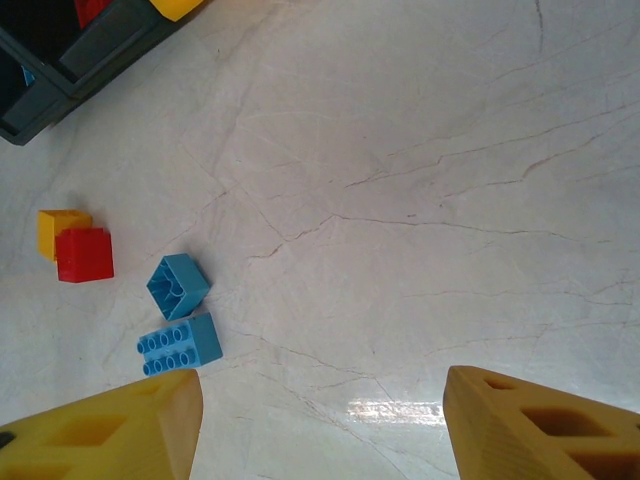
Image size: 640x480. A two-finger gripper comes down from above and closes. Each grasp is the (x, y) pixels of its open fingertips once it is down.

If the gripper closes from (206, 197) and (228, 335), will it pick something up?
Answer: No

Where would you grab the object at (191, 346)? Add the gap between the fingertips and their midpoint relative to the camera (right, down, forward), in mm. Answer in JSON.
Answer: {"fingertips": [[165, 253], [194, 371]], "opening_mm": 87, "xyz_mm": [-97, 50, 280]}

